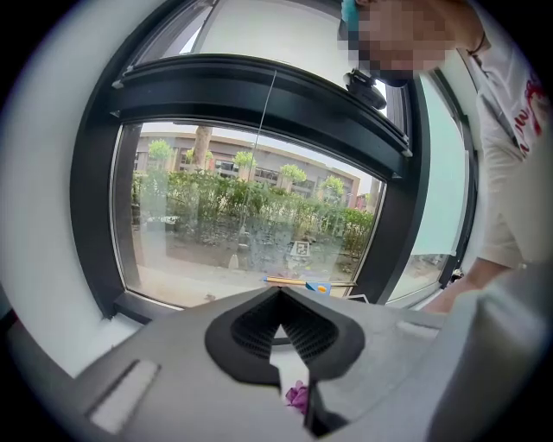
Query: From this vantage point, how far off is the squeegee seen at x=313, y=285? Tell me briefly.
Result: 0.372 m from the camera.
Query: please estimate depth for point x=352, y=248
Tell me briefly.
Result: Roughly 0.424 m.
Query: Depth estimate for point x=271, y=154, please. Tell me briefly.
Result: Estimated at 0.304 m.
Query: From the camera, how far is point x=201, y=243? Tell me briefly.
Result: It's 0.328 m away.
